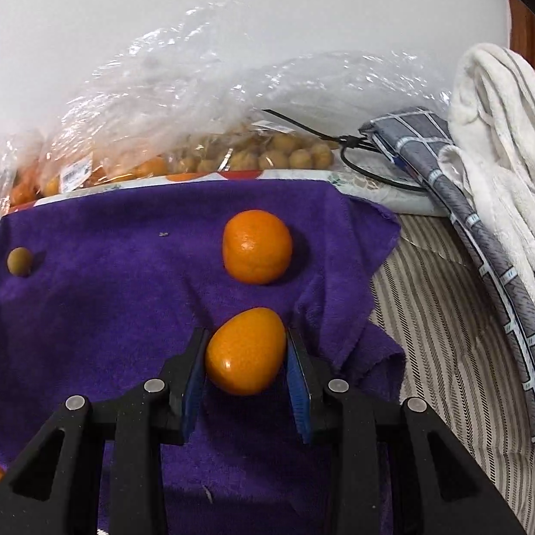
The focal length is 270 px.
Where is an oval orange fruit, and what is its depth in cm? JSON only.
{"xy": [244, 356], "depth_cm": 9.7}
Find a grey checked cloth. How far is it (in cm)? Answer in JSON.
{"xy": [412, 136], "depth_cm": 16.8}
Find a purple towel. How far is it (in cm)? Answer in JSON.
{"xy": [129, 270], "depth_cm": 17.6}
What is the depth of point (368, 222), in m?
0.163
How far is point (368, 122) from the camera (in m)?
0.203
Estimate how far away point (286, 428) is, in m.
0.102
